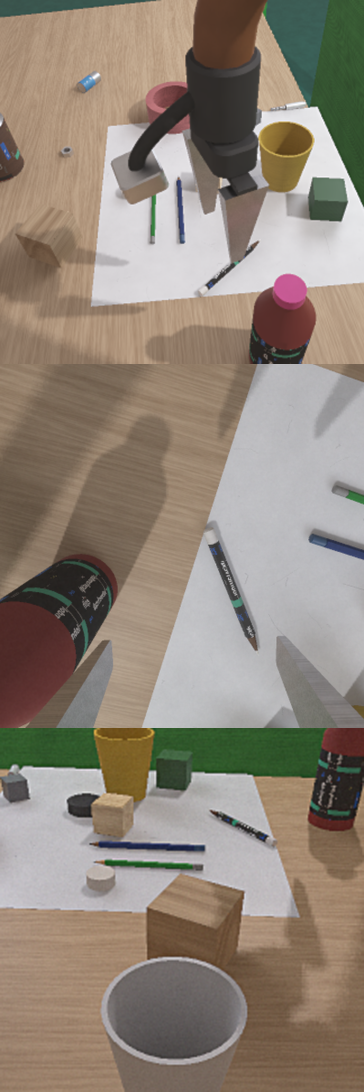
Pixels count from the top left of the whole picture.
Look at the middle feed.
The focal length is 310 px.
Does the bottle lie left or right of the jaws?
Left.
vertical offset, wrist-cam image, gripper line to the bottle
0.7 centimeters down.
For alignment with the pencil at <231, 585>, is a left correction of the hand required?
No.
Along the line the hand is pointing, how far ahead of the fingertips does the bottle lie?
About 1.0 centimeters.
